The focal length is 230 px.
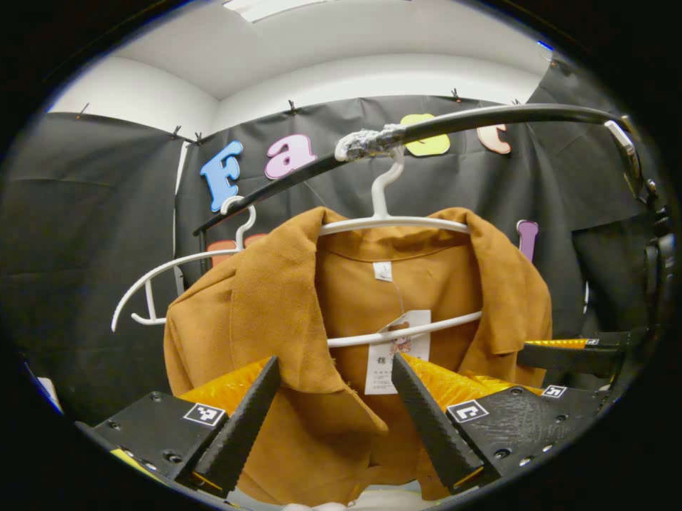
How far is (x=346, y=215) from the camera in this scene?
729mm

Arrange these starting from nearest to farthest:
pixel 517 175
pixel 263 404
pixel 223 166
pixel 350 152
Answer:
pixel 263 404 < pixel 350 152 < pixel 517 175 < pixel 223 166

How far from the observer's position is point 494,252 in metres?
0.139

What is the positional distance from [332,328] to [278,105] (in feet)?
5.672

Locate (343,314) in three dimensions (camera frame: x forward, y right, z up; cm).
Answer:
(16.2, 0.2, -4.9)

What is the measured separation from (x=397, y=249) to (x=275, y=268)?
100mm

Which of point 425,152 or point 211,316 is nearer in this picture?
point 211,316

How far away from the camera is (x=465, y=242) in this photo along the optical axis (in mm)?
167

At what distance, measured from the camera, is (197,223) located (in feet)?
2.603

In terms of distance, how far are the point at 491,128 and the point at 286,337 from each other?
977 millimetres

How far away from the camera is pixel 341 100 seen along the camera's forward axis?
2.503 ft

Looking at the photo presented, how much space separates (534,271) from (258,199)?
306 mm

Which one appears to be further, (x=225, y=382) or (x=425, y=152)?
(x=425, y=152)

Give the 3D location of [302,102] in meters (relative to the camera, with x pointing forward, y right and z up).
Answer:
(0.810, -0.176, 0.792)

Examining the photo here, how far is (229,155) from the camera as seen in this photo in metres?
0.797

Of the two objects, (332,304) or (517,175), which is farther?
(517,175)

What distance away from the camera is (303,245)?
0.137m

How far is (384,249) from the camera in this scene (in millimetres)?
182

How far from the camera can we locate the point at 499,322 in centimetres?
12.3

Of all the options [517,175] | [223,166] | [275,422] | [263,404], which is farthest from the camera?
[223,166]

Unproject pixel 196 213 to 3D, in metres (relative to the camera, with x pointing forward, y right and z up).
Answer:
(0.798, -0.596, 0.201)

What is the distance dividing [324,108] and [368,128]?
24.6 cm

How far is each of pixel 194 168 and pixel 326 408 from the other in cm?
112.4
